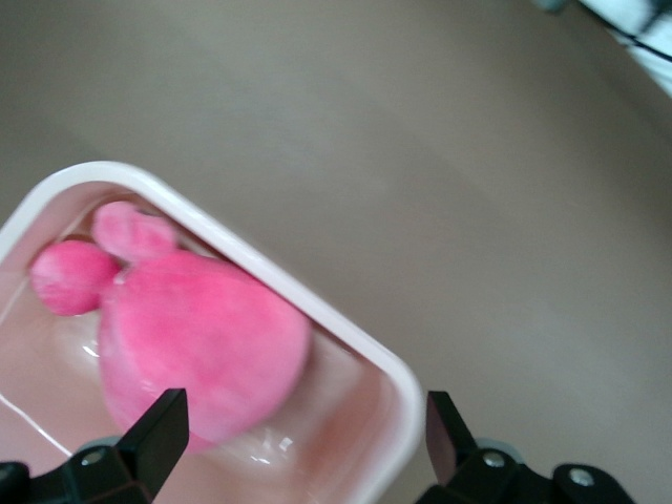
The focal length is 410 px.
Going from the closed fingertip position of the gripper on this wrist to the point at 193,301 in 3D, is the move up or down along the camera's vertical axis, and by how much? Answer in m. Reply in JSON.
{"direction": "up", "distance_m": 0.023}

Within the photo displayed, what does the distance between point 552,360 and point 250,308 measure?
1.211 feet

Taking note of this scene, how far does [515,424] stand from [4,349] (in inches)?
21.43

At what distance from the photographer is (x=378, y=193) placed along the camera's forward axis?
440 millimetres

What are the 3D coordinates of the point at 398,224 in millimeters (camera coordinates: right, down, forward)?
(65, -32, 445)

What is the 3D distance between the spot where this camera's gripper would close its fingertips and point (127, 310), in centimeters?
20.8

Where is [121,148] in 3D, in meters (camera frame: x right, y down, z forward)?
(-0.220, -0.106, 0.408)

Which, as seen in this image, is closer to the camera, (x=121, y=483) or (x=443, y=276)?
(x=121, y=483)

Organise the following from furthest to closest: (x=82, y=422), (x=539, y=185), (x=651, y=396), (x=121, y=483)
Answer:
(x=651, y=396) > (x=539, y=185) > (x=82, y=422) > (x=121, y=483)

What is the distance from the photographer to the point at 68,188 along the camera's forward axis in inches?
11.03

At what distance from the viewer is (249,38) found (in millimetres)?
413

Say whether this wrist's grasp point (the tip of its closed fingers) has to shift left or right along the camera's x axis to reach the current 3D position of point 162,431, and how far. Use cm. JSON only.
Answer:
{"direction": "left", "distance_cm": 4.5}

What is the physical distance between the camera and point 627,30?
1.457 ft

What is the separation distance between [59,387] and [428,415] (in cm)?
41.0

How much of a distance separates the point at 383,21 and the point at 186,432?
0.430m

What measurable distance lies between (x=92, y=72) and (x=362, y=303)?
361 millimetres

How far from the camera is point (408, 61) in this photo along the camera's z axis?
433 millimetres

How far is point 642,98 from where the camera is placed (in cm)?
46.4

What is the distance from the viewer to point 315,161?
0.430m

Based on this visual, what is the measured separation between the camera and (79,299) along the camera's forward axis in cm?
31.9

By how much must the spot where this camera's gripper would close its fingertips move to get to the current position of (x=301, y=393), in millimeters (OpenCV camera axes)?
(-28, 87, 264)

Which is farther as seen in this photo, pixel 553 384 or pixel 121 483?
pixel 553 384

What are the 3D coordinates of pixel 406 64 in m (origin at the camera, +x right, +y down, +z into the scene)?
(0.073, -0.203, 0.433)

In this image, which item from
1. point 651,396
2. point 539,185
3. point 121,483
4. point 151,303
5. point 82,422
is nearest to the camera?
point 121,483

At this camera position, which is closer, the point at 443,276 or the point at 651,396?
the point at 443,276

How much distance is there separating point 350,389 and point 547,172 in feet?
1.069

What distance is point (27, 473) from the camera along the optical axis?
107mm
